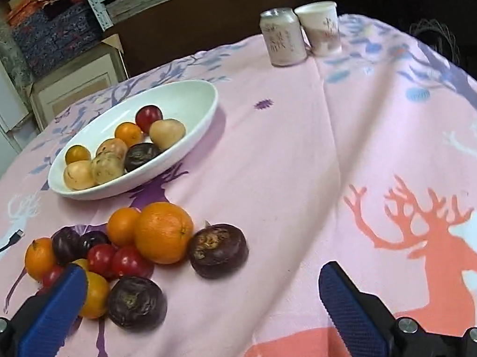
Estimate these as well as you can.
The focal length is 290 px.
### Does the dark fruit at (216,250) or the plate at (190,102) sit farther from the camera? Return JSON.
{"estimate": "plate"}

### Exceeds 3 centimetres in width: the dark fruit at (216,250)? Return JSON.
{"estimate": true}

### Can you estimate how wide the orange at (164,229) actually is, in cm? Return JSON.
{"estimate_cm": 4.1}

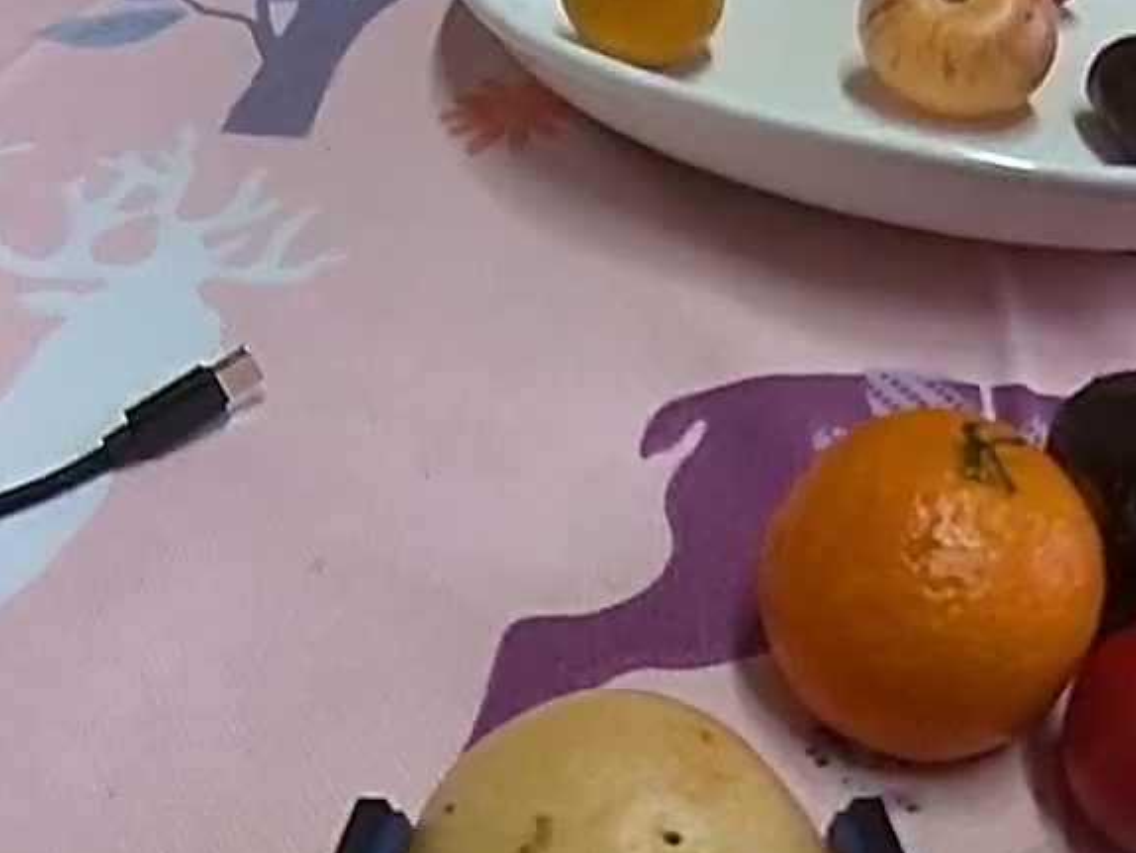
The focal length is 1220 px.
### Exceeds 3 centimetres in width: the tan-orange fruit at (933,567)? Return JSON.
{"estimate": true}

